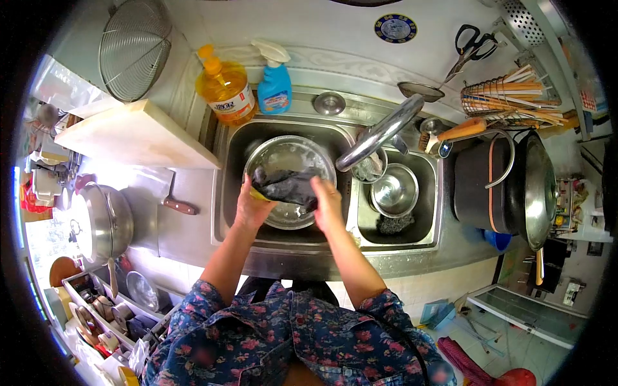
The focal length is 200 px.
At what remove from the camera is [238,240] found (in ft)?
1.255

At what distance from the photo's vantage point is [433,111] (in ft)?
1.726

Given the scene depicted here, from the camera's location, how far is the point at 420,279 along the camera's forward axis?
1408 mm

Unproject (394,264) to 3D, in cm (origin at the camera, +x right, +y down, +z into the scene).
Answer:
(25.2, 24.9, 57.0)

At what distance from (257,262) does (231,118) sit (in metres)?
0.418

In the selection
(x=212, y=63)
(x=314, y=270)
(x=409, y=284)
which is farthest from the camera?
(x=409, y=284)

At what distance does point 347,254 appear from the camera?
1.296 ft

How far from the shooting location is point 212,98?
41.1 centimetres

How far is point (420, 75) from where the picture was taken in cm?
37.5

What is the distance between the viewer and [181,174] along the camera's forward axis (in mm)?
496

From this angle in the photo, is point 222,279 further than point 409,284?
No

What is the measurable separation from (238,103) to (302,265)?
47.7 cm

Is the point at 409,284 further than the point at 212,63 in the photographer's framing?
Yes

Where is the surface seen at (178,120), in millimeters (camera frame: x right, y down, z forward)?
(-301, -144, 334)

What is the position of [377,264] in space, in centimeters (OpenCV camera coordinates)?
(18.9, 24.0, 56.3)

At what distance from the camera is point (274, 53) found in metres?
0.304

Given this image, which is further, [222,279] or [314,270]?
[314,270]

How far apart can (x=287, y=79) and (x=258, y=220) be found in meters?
0.335

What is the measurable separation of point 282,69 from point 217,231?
1.504 ft

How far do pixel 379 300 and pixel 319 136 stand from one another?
67.2 centimetres

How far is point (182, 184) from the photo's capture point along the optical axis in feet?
1.627

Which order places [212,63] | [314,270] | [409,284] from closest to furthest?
[212,63] < [314,270] < [409,284]

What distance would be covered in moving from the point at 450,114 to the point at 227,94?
675mm
